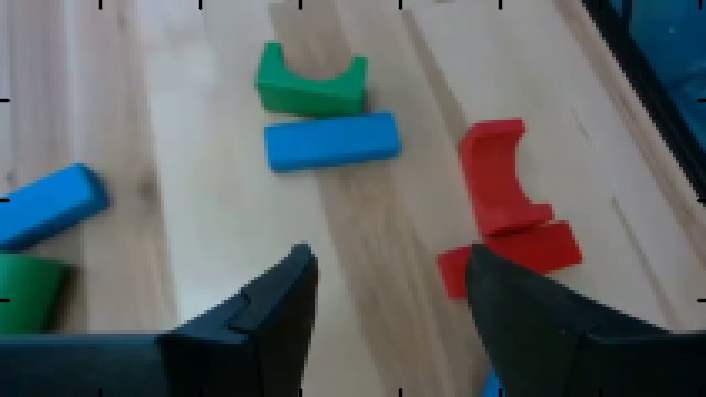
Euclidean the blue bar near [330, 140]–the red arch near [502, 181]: 10.2 cm
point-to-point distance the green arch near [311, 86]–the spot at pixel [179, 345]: 17.8 cm
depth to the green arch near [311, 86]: 19.8 cm
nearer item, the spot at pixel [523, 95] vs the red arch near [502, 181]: the red arch near [502, 181]
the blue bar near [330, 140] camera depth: 20.5 cm
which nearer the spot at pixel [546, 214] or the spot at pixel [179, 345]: the spot at pixel [179, 345]
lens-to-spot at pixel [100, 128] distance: 21.3 cm
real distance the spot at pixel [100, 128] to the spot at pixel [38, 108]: 4.1 cm
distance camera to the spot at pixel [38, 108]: 21.4 cm
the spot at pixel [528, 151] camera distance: 23.0 cm
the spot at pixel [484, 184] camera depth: 20.6 cm
